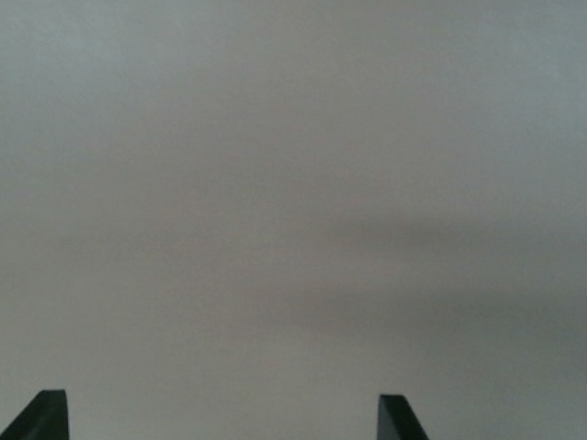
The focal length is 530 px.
the spot at pixel [298, 22] further than 1100 mm from cam
Answer:
no
Please tell me the depth of the spot at pixel [561, 373] as seen from the camera. No need to be exact.
Answer:
608 mm
Can you tell how far the spot at pixel [290, 196] is from the camera? No need to be exact.
Answer:
546 mm
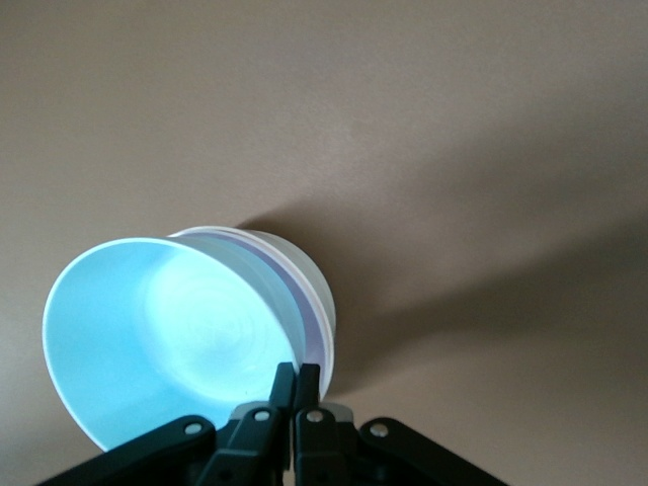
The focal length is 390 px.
the spot at pixel [62, 113] further than 380 mm from cam
Answer:
no
Please tell me the depth of the spot at pixel [573, 190] as seen from the camera. No need to be exact.
Answer:
185 mm
Can you tell how far the spot at pixel [88, 309] is from the camera? No need to be exact.
Answer:
175 mm
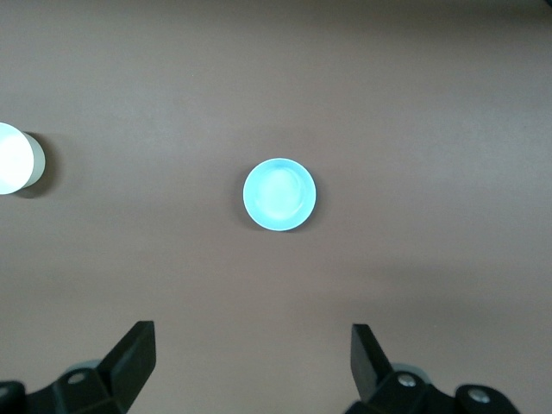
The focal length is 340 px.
the spot at pixel [325, 122] further than 300 mm from cam
Answer:
yes
Please tell me the depth of the spot at pixel [158, 393] as seen from the camera. No need to be exact.
Answer:
628 mm
Can you tell how far the spot at pixel [368, 220] is from the camera? No need to be exact.
Answer:
595 mm
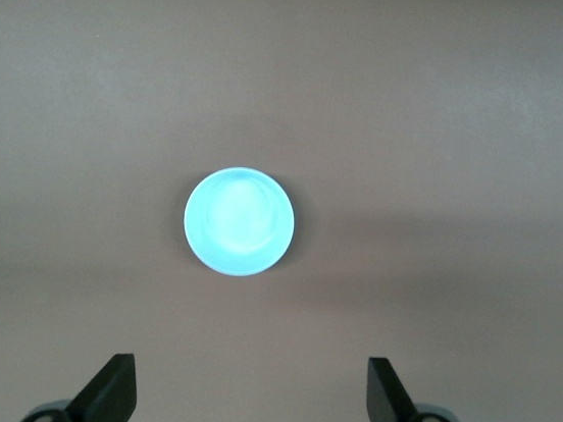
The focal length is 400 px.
the spot at pixel [242, 256] further than 200 mm from cam
Answer:
yes
Please tell me the depth of the spot at pixel [71, 102] as seen from the camera. No need to be exact.
Answer:
449 mm
Can you tell how far the spot at pixel [213, 215] is from the camera? No need to be exact.
Answer:
468 mm
